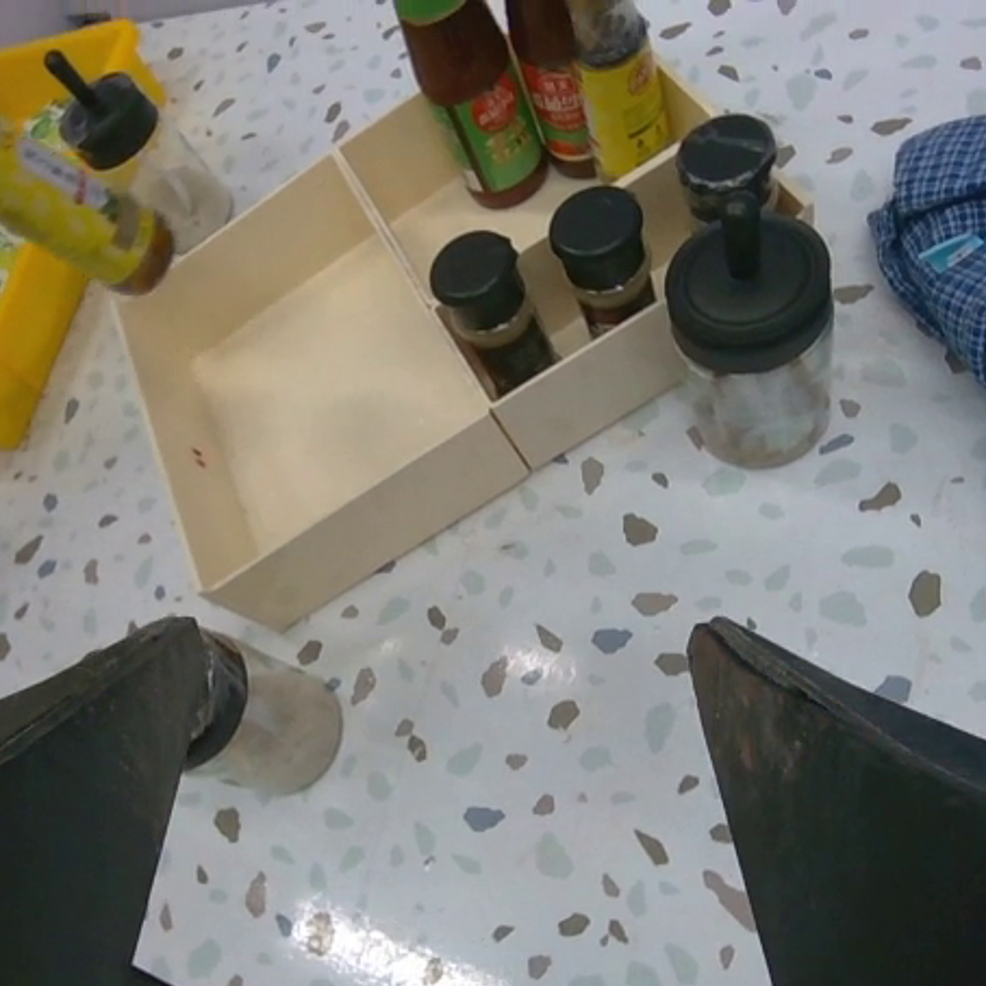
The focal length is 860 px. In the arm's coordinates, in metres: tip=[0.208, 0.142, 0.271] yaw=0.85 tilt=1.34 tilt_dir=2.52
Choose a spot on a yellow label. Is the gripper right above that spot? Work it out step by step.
Yellow label: pixel (622, 96)
Going straight down, the gripper lands at: (678, 818)
Gap right in the picture ≈ 0.025 m (measured in the arm's xy plane; from this camera angle, the point appears left of the landing spot)
Gap up in the picture ≈ 0.324 m
Picture right, in the arm's axes = (cos(yaw), sin(yaw)) = (cos(0.85), sin(0.85)) = (0.660, 0.751)
Picture up, in the arm's axes = (-sin(yaw), cos(yaw)) = (-0.751, 0.660)
Move = gap right × picture right + gap up × picture up = 0.025 × (0.660, 0.751) + 0.324 × (-0.751, 0.660) = (-0.227, 0.233) m
New position = tip + move = (0.208, 0.142) + (-0.227, 0.233) = (-0.019, 0.375) m
Length of the move = √((-0.227)² + 0.233²) = 0.325 m
Lined up (within 0.02 m)? 0.325 ≥ 0.02, so no
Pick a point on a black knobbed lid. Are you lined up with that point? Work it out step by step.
Black knobbed lid: pixel (598, 226)
Going straight down, the gripper lands at: (678, 818)
Gap right in the picture ≈ 0.010 m (measured in the arm's xy plane; from this camera angle, the point appears left of the landing spot)
Gap up in the picture ≈ 0.227 m
Picture right, in the arm's axes = (cos(yaw), sin(yaw)) = (cos(0.85), sin(0.85)) = (0.660, 0.751)
Picture up, in the arm's axes = (-sin(yaw), cos(yaw)) = (-0.751, 0.660)
Move = gap right × picture right + gap up × picture up = 0.010 × (0.660, 0.751) + 0.227 × (-0.751, 0.660) = (-0.164, 0.157) m
New position = tip + move = (0.208, 0.142) + (-0.164, 0.157) = (0.044, 0.299) m
Length of the move = √((-0.164)² + 0.157²) = 0.227 m
Lined up (within 0.02 m)? 0.227 ≥ 0.02, so no
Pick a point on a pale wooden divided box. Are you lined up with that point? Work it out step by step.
Pale wooden divided box: pixel (324, 422)
Going straight down, the gripper lands at: (678, 818)
Gap right in the picture ≈ -0.185 m
Gap up in the picture ≈ 0.239 m
Picture right, in the arm's axes = (cos(yaw), sin(yaw)) = (cos(0.85), sin(0.85)) = (0.660, 0.751)
Picture up, in the arm's axes = (-sin(yaw), cos(yaw)) = (-0.751, 0.660)
Move = gap right × picture right + gap up × picture up = -0.185 × (0.660, 0.751) + 0.239 × (-0.751, 0.660) = (-0.302, 0.019) m
New position = tip + move = (0.208, 0.142) + (-0.302, 0.019) = (-0.094, 0.161) m
Length of the move = √((-0.302)² + 0.019²) = 0.303 m
Lined up (within 0.02 m)? 0.303 ≥ 0.02, so no
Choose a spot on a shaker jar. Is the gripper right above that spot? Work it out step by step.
Shaker jar: pixel (748, 283)
Going straight down, the gripper lands at: (678, 818)
Gap right in the picture ≈ 0.065 m
Gap up in the picture ≈ 0.179 m
Picture right, in the arm's axes = (cos(yaw), sin(yaw)) = (cos(0.85), sin(0.85)) = (0.660, 0.751)
Picture up, in the arm's axes = (-sin(yaw), cos(yaw)) = (-0.751, 0.660)
Move = gap right × picture right + gap up × picture up = 0.065 × (0.660, 0.751) + 0.179 × (-0.751, 0.660) = (-0.092, 0.167) m
New position = tip + move = (0.208, 0.142) + (-0.092, 0.167) = (0.116, 0.309) m
Length of the move = √((-0.092)² + 0.167²) = 0.191 m
Lined up (within 0.02 m)? 0.191 ≥ 0.02, so no
